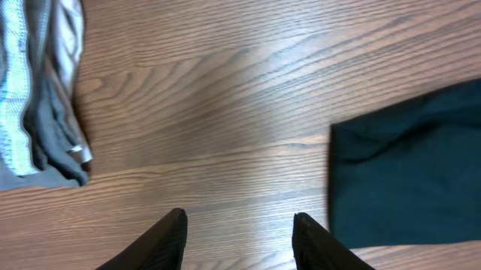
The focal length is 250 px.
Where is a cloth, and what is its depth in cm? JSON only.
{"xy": [404, 168], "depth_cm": 29.5}
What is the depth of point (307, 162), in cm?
31.7
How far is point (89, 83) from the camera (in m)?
0.303
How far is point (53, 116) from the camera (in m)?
0.258
